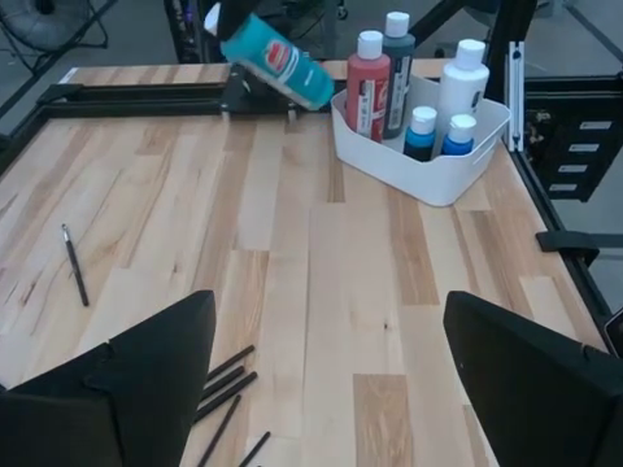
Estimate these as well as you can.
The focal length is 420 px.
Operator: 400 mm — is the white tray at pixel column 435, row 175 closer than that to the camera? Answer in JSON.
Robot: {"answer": false}
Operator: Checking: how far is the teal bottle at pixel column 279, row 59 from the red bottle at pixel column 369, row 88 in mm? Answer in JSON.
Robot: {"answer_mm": 114}
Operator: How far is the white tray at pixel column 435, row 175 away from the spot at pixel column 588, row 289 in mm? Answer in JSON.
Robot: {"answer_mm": 195}
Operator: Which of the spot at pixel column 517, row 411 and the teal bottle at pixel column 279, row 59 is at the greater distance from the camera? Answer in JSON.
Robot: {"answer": "teal bottle at pixel column 279, row 59"}
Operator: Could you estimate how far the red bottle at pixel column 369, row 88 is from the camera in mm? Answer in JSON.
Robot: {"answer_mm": 499}
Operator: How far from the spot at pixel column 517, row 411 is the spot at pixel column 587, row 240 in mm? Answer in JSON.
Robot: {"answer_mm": 469}
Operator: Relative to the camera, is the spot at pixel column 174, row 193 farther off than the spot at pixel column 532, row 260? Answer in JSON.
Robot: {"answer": true}
